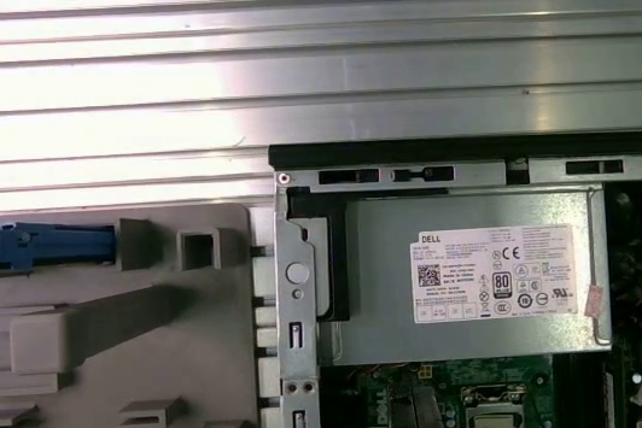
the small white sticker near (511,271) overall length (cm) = 7.6
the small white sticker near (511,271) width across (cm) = 4.2
